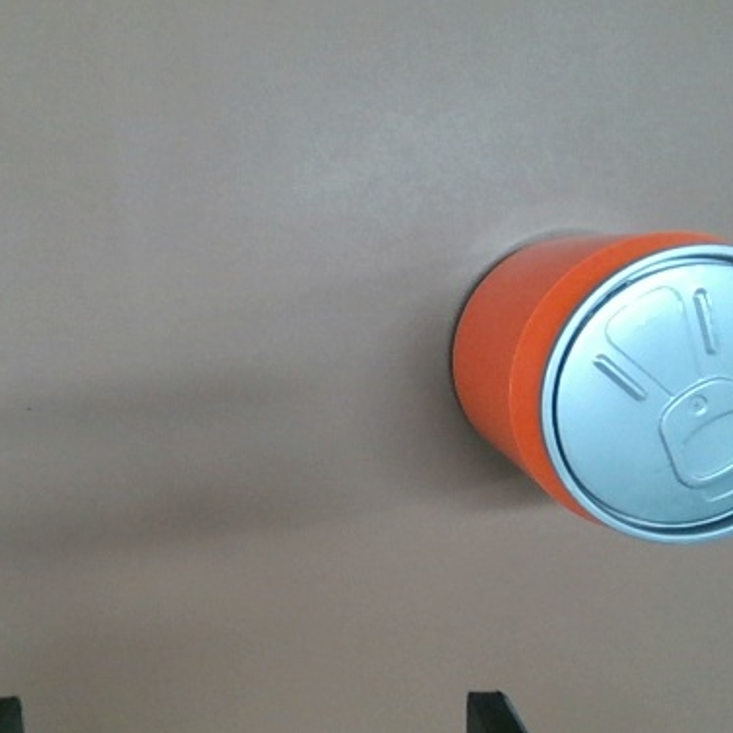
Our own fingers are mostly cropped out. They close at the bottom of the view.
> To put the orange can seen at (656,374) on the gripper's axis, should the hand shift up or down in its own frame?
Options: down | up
up
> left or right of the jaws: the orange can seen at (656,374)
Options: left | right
right
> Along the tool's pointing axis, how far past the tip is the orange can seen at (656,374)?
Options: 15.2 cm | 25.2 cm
25.2 cm
